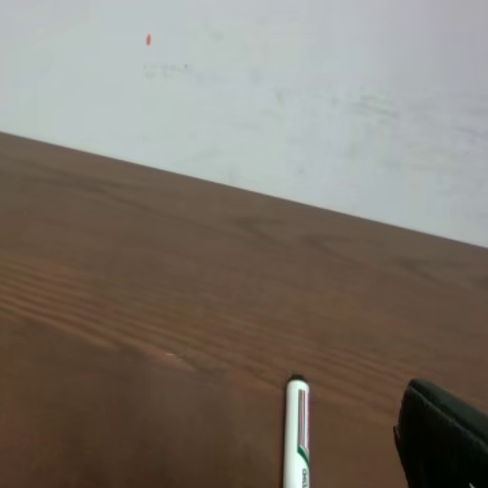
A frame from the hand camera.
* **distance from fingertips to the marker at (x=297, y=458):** 19.8 centimetres.
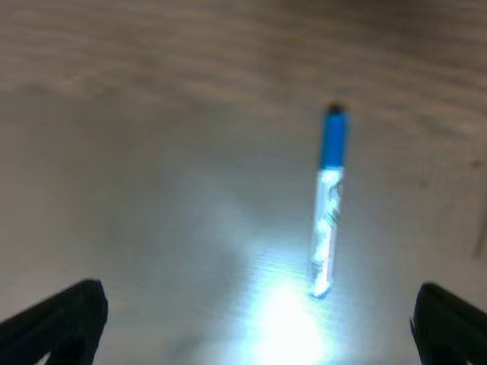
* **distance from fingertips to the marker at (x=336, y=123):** 16.4 centimetres.
